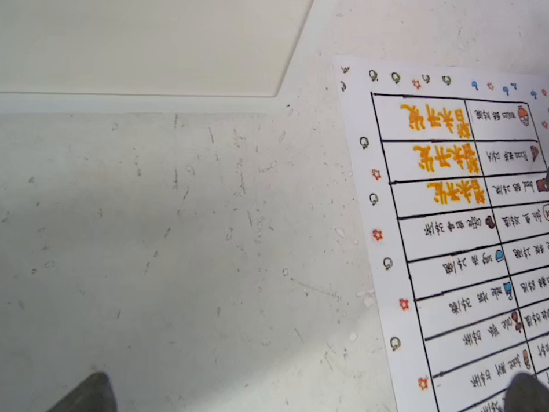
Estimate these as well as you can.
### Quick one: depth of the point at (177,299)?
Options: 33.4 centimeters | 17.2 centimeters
17.2 centimeters

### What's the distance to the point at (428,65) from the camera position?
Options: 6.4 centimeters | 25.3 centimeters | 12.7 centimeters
25.3 centimeters

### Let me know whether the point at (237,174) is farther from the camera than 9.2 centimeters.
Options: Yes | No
Yes

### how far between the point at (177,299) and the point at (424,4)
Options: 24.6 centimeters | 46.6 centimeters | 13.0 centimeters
24.6 centimeters

